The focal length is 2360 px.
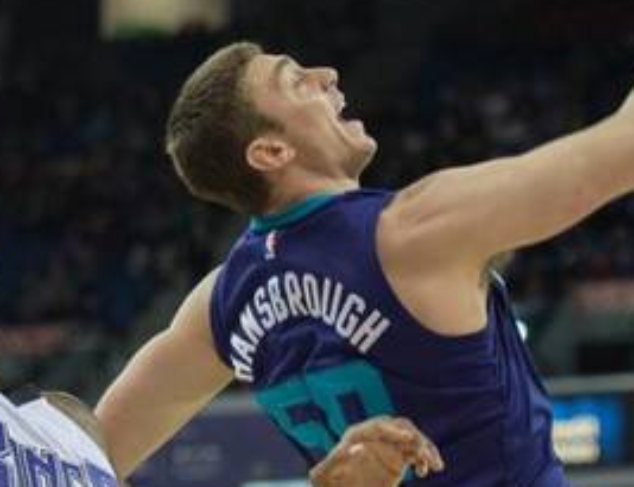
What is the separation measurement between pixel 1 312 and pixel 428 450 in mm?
23175

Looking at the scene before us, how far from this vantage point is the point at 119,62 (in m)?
32.7

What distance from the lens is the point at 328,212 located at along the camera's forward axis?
4582 millimetres

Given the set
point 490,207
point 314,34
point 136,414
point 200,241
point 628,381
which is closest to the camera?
point 490,207

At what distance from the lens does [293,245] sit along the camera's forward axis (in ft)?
15.1

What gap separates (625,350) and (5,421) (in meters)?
18.2

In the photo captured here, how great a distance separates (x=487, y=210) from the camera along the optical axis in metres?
4.25

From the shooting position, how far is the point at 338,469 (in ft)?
13.9

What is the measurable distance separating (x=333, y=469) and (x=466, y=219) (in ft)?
1.66

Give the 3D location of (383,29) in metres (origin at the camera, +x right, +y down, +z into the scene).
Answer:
(0.92, -2.94, 32.51)

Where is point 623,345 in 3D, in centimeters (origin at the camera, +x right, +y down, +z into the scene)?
(281, 93, 2194)

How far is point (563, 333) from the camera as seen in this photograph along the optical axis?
22011mm

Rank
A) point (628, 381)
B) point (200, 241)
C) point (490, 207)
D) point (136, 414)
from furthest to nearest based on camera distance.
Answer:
1. point (200, 241)
2. point (628, 381)
3. point (136, 414)
4. point (490, 207)

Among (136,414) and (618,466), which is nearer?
(136,414)

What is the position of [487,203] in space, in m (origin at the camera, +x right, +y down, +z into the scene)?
(0.31, -0.07, 4.25)

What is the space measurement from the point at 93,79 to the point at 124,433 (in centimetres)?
2757

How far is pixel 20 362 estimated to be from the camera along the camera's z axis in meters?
22.8

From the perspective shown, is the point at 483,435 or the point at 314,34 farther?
the point at 314,34

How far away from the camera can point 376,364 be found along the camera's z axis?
4.52m

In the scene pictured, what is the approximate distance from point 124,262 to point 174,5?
7.35m

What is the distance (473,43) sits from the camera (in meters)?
31.0

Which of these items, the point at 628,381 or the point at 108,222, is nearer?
the point at 628,381

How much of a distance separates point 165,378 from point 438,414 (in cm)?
74
